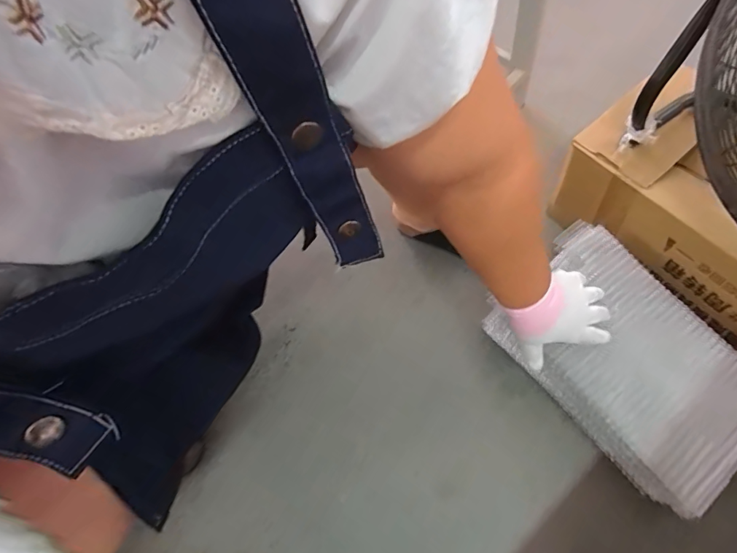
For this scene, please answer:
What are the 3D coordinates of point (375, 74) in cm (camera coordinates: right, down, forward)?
(0.3, -8.5, 18.6)

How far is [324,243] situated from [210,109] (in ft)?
2.033

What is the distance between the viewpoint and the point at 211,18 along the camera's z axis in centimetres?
13.9

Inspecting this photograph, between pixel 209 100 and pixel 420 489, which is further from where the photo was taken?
pixel 420 489

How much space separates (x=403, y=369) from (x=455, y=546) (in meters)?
0.259

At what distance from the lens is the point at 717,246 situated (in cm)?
52.1

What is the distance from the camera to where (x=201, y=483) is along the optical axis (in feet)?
2.170

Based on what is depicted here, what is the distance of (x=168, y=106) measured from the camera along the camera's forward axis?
16.1 cm

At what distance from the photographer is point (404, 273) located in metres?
0.766

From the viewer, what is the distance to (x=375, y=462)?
0.670 m

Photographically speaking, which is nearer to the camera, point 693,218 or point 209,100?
point 209,100

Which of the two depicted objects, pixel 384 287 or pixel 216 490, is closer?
pixel 216 490

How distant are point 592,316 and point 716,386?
171mm

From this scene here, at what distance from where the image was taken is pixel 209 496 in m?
0.654

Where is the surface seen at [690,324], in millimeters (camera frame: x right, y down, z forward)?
(418, 62, 528)

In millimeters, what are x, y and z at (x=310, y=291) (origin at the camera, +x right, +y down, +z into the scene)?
(-97, 26, 772)

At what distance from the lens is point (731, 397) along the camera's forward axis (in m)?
0.482

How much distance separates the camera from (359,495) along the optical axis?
64.6 centimetres

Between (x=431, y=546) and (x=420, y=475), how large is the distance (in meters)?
0.091

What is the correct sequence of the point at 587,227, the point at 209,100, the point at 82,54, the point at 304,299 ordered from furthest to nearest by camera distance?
the point at 304,299 → the point at 587,227 → the point at 209,100 → the point at 82,54

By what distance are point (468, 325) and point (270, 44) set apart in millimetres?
617

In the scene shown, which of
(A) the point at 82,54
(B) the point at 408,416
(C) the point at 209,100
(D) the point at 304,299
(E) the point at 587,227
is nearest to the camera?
(A) the point at 82,54

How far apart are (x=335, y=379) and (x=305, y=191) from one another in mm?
555
